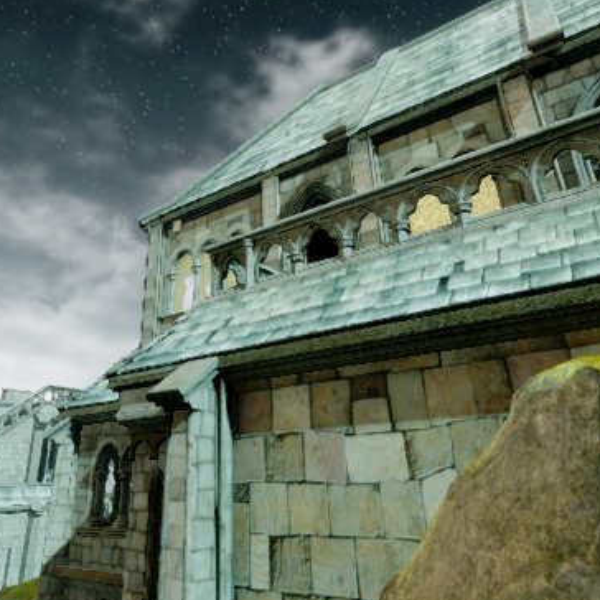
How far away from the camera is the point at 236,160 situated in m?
17.0

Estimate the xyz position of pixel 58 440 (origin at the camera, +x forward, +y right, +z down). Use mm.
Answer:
(13544, -6198, 3509)

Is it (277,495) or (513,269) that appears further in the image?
(277,495)

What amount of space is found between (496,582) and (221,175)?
14519 millimetres

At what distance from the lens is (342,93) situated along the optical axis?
16912 mm

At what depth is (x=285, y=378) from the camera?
7937mm

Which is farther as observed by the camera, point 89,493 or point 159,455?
point 89,493

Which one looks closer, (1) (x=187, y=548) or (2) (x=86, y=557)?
(1) (x=187, y=548)

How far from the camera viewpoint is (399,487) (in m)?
6.71

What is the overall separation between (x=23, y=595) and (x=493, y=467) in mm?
26676

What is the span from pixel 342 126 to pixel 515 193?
3976mm

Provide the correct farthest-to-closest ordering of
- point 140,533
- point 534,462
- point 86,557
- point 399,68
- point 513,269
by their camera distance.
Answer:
1. point 399,68
2. point 86,557
3. point 140,533
4. point 513,269
5. point 534,462

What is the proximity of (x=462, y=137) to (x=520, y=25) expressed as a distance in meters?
4.12

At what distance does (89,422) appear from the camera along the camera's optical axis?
13.5 m

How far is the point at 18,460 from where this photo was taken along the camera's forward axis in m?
36.1

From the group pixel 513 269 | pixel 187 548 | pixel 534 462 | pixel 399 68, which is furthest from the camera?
pixel 399 68

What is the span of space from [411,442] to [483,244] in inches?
107

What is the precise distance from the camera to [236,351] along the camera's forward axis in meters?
8.10

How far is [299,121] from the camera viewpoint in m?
16.9

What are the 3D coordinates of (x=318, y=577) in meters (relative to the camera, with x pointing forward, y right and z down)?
(7.03, 0.18, 3.32)

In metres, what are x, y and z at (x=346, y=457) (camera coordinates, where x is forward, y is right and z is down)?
(7.15, 0.56, 1.94)

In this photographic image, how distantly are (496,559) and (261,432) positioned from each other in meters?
4.59

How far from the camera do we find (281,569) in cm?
733
